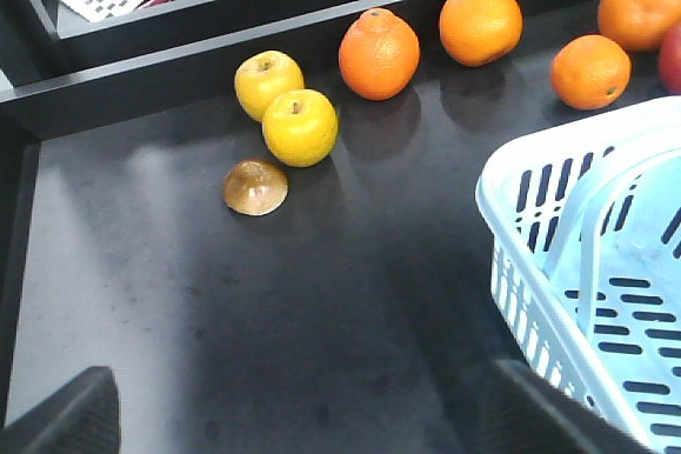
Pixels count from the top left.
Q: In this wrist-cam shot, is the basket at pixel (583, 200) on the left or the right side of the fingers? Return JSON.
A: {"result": "right"}
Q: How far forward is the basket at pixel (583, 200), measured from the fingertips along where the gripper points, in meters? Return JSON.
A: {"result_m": 0.186}
